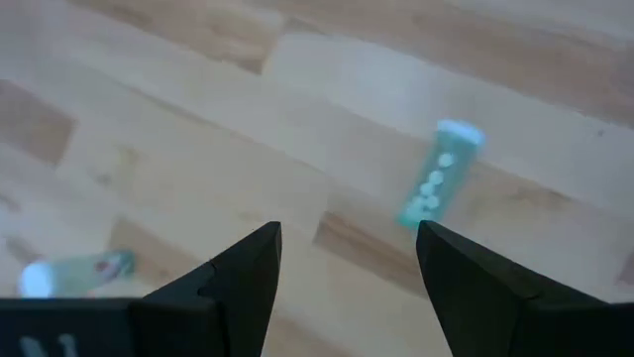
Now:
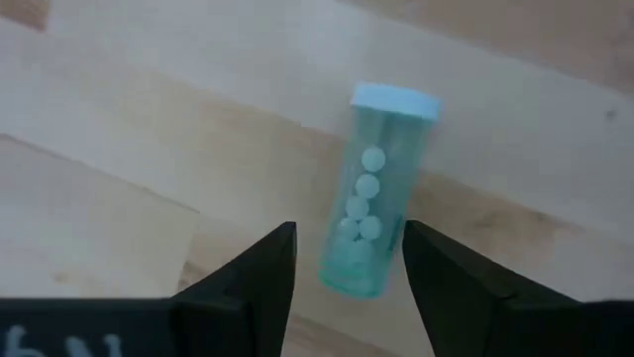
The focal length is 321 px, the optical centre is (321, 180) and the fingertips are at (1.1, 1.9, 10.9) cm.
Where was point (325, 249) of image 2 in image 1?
[402, 213]
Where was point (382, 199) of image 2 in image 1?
[443, 186]
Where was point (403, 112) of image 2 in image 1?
[463, 135]
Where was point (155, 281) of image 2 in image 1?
[300, 222]
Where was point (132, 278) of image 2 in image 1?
[288, 219]
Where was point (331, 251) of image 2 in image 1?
[407, 214]
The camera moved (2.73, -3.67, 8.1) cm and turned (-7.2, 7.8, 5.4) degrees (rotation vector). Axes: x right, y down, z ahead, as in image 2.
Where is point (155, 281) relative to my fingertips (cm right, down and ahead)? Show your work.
Same point in image 1: (300, 222)
Lens distortion: small
Corrected for the turn = (300, 222) rotated by (7.2, -7.8, -5.4) degrees = (258, 186)
Parallax in x = 258 - 155 = 103 px
Pixels from centre = 258 - 321 = -63 px
Depth = (focal length * move right - pixels from centre * move ahead) / parallax = (321 * 2.73 - (-63) * 8.1) / 103 = (876.33 - (-510.3)) / 103 = 1386.63 / 103 = 13.5 cm
Right of the camera = (x - centre x) * depth / focal length = (155 - 321) * 13.5 / 321 = -7.0 cm
Down from the camera = (y - centre y) * depth / focal length = (281 - 180) * 13.5 / 321 = 4.2 cm
Offset = (right, down, depth) - fingertips = (-7.0, 4.2, 13.5) - (1.1, 1.9, 10.9) = (-8.1, 2.3, 2.6) cm
Would closing now pinch that exact spot? no
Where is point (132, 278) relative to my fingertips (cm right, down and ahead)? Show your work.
Same point in image 1: (288, 219)
Lens distortion: small
Corrected for the turn = (288, 219) rotated by (7.2, -7.8, -5.4) degrees = (245, 184)
Parallax in x = 245 - 132 = 113 px
Pixels from centre = 245 - 321 = -76 px
Depth = (focal length * move right - pixels from centre * move ahead) / parallax = (321 * 2.73 - (-76) * 8.1) / 113 = (876.33 - (-615.6)) / 113 = 1491.93 / 113 = 13.2 cm
Right of the camera = (x - centre x) * depth / focal length = (132 - 321) * 13.2 / 321 = -7.8 cm
Down from the camera = (y - centre y) * depth / focal length = (278 - 180) * 13.2 / 321 = 4.0 cm
Offset = (right, down, depth) - fingertips = (-7.8, 4.0, 13.2) - (1.1, 1.9, 10.9) = (-8.9, 2.1, 2.3) cm
Would closing now pinch that exact spot? no
